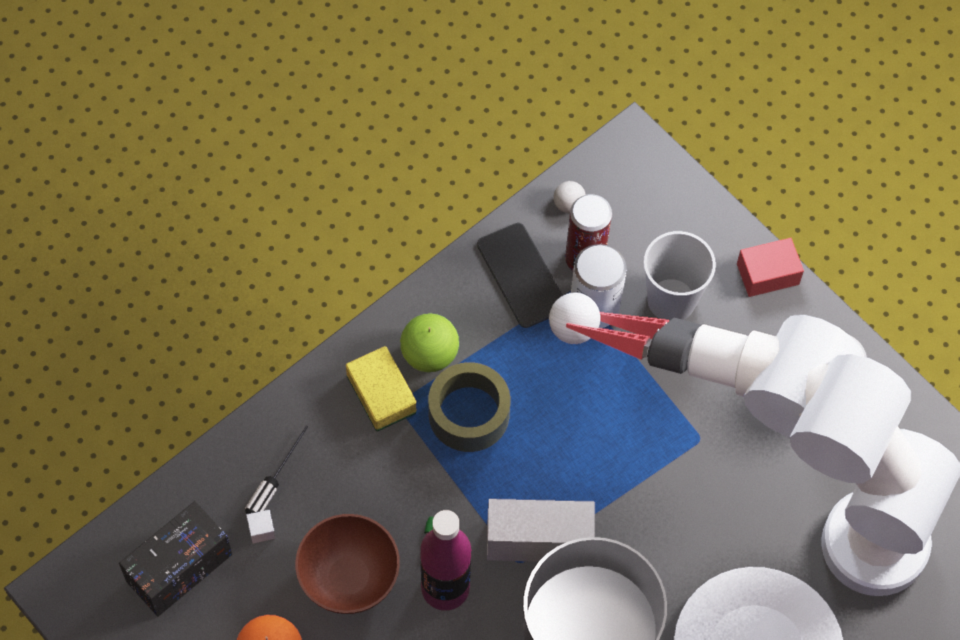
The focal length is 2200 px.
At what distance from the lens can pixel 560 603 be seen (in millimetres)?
2707

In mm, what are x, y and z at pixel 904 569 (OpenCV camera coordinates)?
(521, 306, 2701)

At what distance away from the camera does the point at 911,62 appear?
13.233 ft

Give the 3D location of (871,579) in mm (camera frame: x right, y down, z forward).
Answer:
(479, 318, 2695)

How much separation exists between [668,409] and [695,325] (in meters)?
0.233

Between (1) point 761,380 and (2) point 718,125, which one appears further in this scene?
(2) point 718,125

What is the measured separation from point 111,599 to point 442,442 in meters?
0.456

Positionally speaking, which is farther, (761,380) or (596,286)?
(596,286)

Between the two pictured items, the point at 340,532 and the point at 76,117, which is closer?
the point at 340,532

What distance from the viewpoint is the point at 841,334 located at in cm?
253.4

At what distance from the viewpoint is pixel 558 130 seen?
3.959 m

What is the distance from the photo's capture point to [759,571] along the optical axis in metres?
2.713

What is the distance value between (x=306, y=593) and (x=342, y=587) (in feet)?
0.216

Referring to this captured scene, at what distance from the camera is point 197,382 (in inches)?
147.04

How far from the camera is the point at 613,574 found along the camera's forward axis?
8.938 ft

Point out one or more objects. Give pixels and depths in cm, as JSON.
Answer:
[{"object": "cup", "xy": [677, 274], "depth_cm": 289.0}, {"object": "block", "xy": [260, 526], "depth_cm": 271.7}]

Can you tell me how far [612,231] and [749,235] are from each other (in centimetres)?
18.3

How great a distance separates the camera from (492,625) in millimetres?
2698
